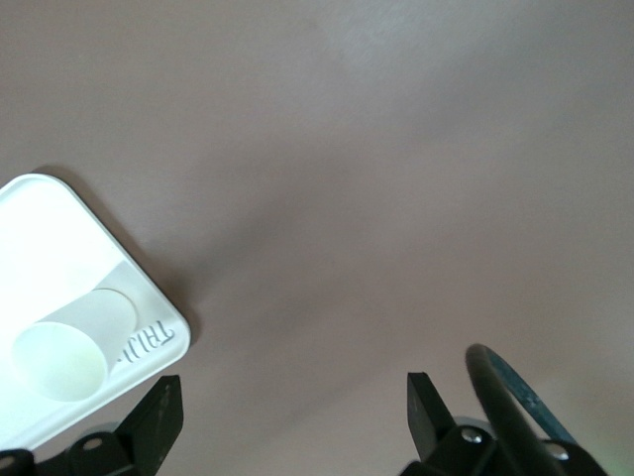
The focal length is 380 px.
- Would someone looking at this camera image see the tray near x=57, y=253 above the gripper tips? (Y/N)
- Y
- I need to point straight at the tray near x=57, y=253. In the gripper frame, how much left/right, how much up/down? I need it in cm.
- left: 23.5 cm, then up: 2.4 cm
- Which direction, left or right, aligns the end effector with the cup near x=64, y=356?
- left
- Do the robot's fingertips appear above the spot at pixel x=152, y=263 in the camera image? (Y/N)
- N
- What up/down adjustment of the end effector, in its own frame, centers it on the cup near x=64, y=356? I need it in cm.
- down: 5.0 cm
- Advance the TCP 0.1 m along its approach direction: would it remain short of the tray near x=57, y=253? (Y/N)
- Y
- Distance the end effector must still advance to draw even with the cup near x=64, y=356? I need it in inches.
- 5.5 in
